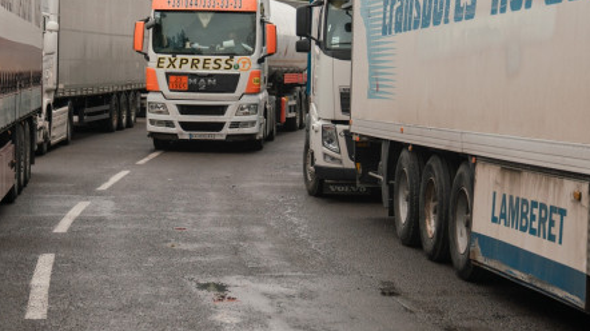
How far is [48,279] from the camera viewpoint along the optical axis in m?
10.2

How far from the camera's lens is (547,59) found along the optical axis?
27.3ft

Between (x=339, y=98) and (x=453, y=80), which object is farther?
(x=339, y=98)

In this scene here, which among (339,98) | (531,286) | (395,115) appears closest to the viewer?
(531,286)

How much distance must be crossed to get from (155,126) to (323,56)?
32.1 ft

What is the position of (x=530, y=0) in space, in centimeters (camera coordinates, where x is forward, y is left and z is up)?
(866, -155, 109)

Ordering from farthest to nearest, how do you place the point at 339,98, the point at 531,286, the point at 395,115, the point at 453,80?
1. the point at 339,98
2. the point at 395,115
3. the point at 453,80
4. the point at 531,286

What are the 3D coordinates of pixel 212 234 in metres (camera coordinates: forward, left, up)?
(13.45, 0.85, -0.71)

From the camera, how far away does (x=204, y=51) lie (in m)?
25.9

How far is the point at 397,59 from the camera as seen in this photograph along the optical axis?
12494 mm

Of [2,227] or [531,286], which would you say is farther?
[2,227]

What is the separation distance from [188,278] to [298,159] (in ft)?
48.5

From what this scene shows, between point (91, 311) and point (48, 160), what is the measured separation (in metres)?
14.9

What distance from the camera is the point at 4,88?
12.8 m

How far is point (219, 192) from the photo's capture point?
59.1ft

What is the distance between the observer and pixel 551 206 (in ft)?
27.5

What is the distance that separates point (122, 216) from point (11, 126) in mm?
1666

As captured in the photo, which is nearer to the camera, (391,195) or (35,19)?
(391,195)

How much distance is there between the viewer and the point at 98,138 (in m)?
31.8

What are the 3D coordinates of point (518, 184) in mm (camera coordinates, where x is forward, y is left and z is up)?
(9097, -1538, -131)

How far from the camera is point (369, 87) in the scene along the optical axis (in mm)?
13755

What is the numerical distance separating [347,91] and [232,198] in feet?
7.00

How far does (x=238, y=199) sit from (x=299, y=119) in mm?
21423
